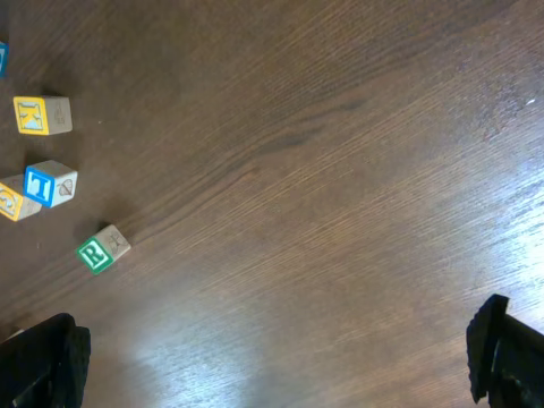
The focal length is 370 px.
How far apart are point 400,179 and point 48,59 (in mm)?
318

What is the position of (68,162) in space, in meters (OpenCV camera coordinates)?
(-0.194, -0.039, 0.342)

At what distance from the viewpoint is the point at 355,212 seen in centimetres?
30.9

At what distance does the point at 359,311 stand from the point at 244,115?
202mm

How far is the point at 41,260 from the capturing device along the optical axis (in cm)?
38.7

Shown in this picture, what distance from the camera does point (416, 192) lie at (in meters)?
0.29

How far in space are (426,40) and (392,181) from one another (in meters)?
0.10

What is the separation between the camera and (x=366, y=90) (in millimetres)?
277

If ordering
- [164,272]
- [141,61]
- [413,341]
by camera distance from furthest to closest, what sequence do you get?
1. [164,272]
2. [413,341]
3. [141,61]

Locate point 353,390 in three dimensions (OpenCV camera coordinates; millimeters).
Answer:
(80, 184, 365)

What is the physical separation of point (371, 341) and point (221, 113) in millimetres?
246

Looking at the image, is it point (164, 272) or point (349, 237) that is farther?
point (164, 272)

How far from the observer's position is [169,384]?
0.41 m

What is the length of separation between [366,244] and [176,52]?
22.3 cm

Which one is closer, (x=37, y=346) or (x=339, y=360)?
(x=37, y=346)

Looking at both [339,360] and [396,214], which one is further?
[339,360]

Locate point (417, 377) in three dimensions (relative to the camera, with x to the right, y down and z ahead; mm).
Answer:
(136, 163, 348)

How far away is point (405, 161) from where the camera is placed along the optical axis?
0.947 feet

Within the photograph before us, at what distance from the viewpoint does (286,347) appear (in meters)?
0.36

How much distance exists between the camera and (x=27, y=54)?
12.44 inches

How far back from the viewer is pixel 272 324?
35.8 centimetres

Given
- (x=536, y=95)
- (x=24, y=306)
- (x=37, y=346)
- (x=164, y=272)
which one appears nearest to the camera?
(x=37, y=346)

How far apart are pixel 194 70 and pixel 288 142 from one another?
9.5 centimetres
